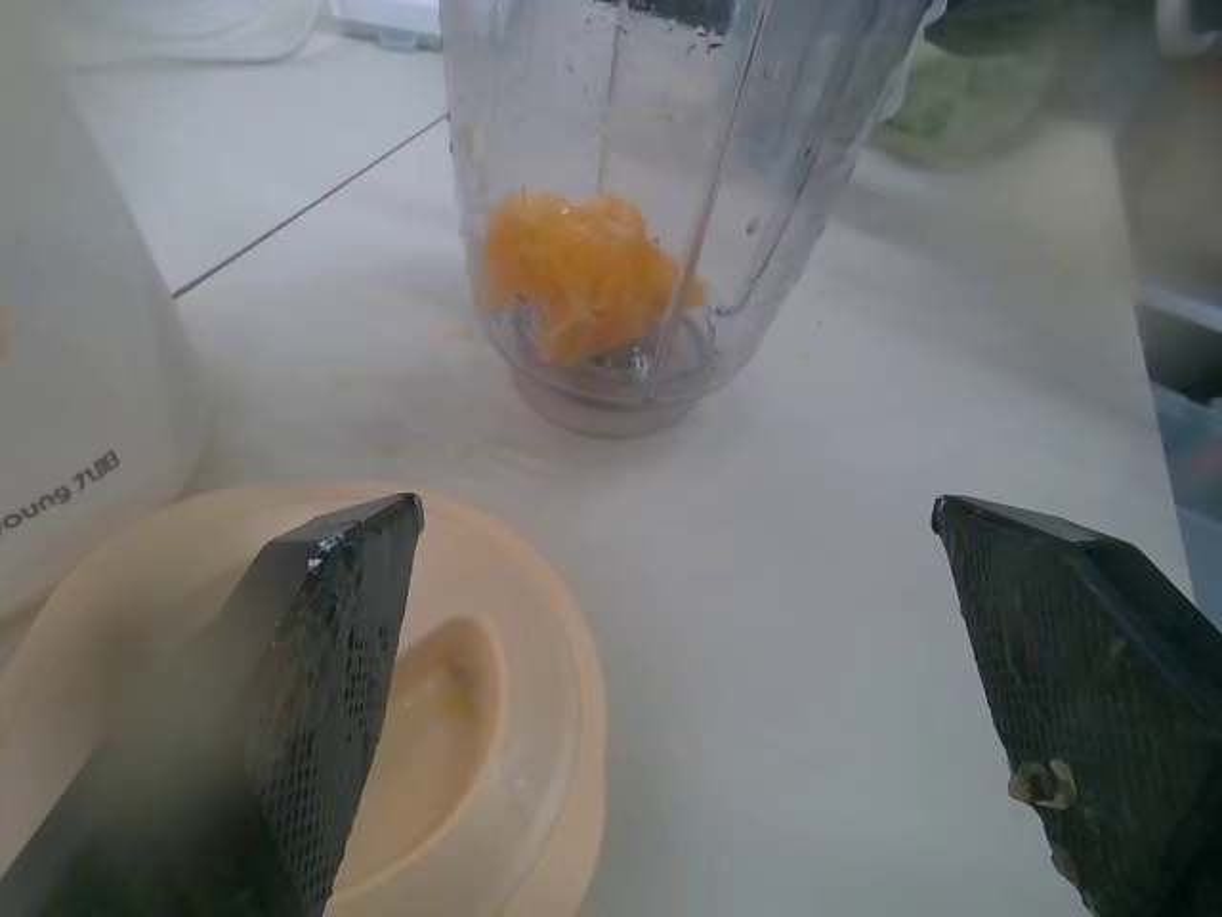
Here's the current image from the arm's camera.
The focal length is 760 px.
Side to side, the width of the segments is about 0.05 metres.
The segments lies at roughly 0.20 metres from the camera.
